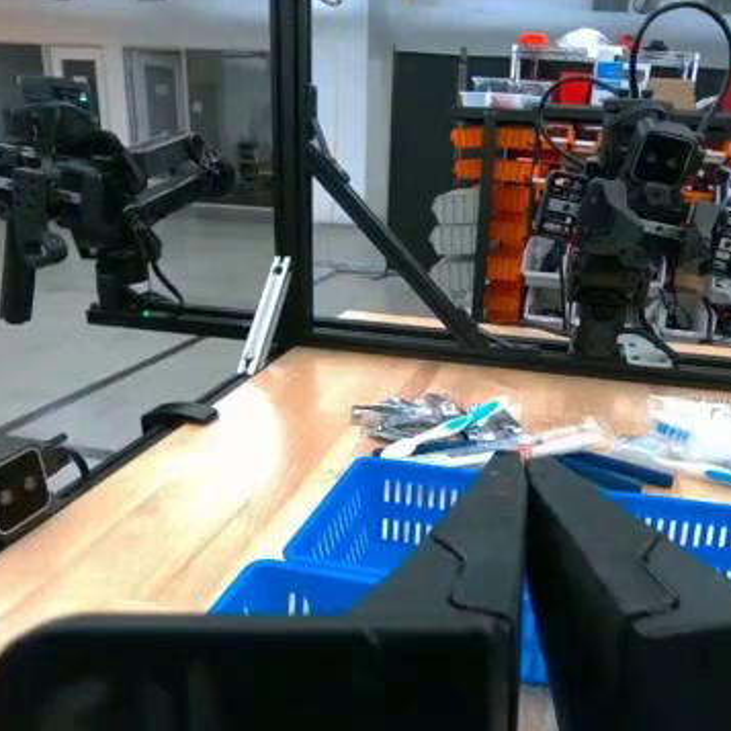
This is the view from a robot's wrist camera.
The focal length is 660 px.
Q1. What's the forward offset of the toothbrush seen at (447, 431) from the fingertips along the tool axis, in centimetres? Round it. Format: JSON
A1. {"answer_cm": 38}

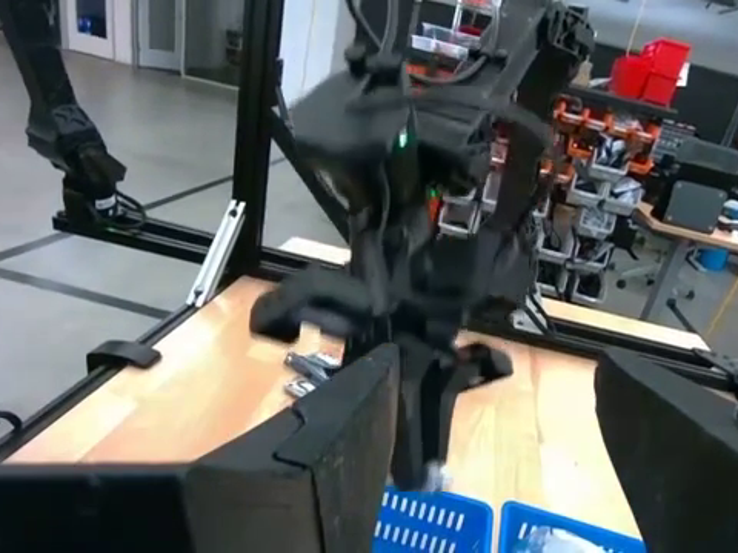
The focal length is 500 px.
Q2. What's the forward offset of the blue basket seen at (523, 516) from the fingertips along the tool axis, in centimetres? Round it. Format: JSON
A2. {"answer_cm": 17}

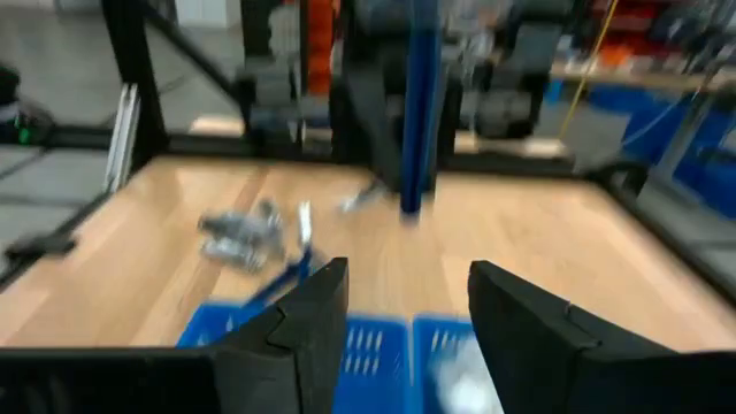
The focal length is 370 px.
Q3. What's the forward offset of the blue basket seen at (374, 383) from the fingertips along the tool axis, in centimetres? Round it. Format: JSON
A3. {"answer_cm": 12}

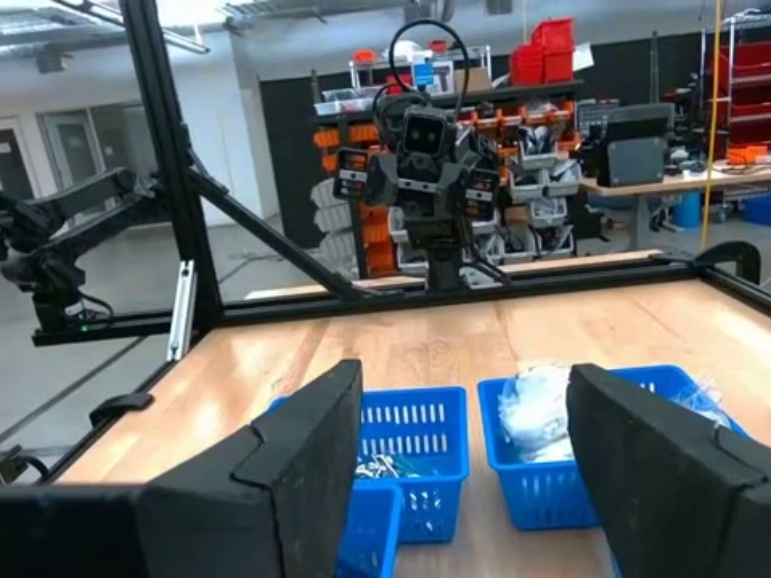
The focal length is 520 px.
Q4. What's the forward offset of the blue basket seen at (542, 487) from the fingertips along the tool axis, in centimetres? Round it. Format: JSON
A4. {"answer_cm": 15}

